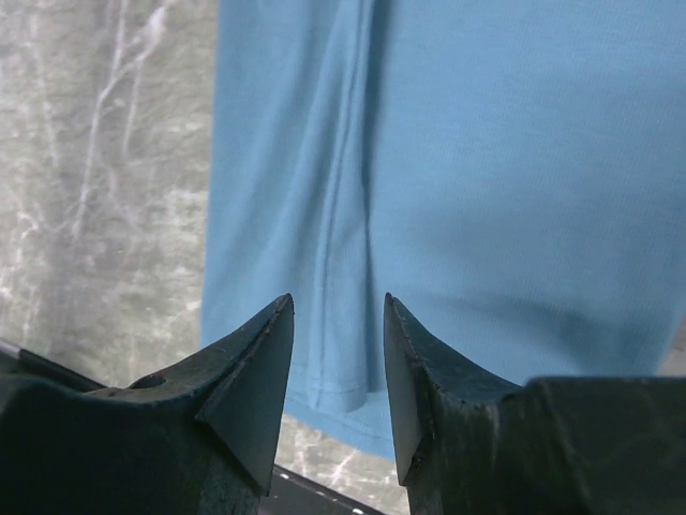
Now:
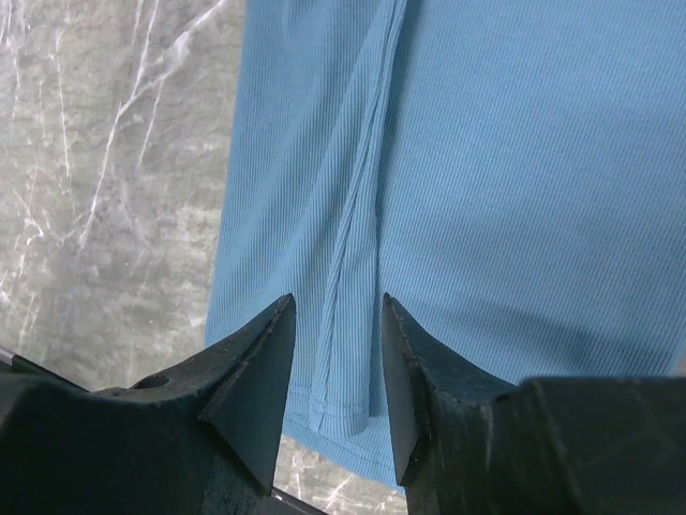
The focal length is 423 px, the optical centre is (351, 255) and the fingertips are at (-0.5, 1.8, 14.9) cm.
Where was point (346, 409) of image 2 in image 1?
[342, 385]
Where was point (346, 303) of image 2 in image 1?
[337, 277]
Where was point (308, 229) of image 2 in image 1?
[295, 205]
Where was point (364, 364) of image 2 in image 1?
[359, 340]
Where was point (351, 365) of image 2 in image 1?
[345, 341]
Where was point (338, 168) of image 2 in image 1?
[321, 141]
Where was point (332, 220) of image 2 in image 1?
[319, 195]
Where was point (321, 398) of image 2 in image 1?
[317, 375]
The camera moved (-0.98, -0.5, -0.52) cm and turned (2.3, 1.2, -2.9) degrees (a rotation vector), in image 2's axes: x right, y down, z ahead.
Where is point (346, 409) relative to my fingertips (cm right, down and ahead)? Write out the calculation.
Match in image 1: (342, 385)
Lens distortion: small
Corrected for the turn = (342, 385) rotated by (-2.3, -1.2, 2.9) degrees = (326, 403)
Disparity in x = 326 − 346 = -20 px
Pixels from centre = 326 − 351 = -25 px
Depth = (focal length × move right − pixels from centre × move ahead) ÷ disparity = (423 × (-0.98) − (-25) × (-0.52)) ÷ (-20) = (-414.54 − 13) ÷ (-20) = -427.54 ÷ (-20) = 21.4 cm
Right of the camera = (x − centre x) × depth ÷ focal length = (346 − 351) × 21.4 ÷ 423 = -0.3 cm
Down from the camera = (y − centre y) × depth ÷ focal length = (409 − 255) × 21.4 ÷ 423 = 7.8 cm
Offset = (right, down, depth) − fingertips = (-0.3, 7.8, 21.4) − (-0.5, 1.8, 14.9) = (0.2, 6.0, 6.5) cm
Would closing now pinch that exact spot? no
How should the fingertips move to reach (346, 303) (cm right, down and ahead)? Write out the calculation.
Match in image 1: (337, 277)
Lens distortion: small
Corrected for the turn = (337, 277) rotated by (-2.3, -1.2, 2.9) degrees = (327, 293)
Disparity in x = 327 − 346 = -19 px
Pixels from centre = 327 − 351 = -24 px
Depth = (focal length × move right − pixels from centre × move ahead) ÷ disparity = (423 × (-0.98) − (-24) × (-0.52)) ÷ (-19) = (-414.54 − 12.48) ÷ (-19) = -427.02 ÷ (-19) = 22.5 cm
Right of the camera = (x − centre x) × depth ÷ focal length = (346 − 351) × 22.5 ÷ 423 = -0.3 cm
Down from the camera = (y − centre y) × depth ÷ focal length = (303 − 255) × 22.5 ÷ 423 = 2.6 cm
Offset = (right, down, depth) − fingertips = (-0.3, 2.6, 22.5) − (-0.5, 1.8, 14.9) = (0.2, 0.8, 7.6) cm
Would closing now pinch that exact spot? no
